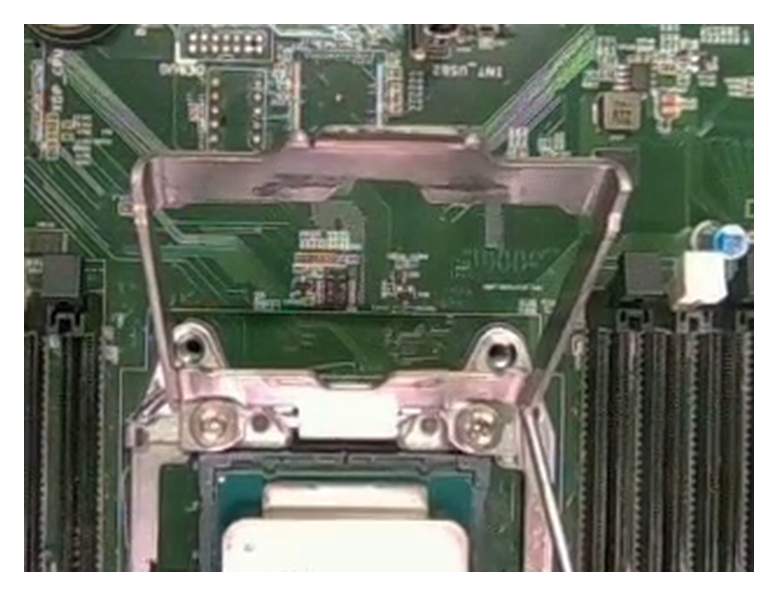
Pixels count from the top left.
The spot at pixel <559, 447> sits 17 cm from the camera.
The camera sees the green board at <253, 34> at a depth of 16 cm.
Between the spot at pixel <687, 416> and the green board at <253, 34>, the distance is 10 cm.
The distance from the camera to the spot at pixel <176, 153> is 16 cm.
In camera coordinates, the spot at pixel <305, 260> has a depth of 17 cm.
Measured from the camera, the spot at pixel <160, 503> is 16 cm away.
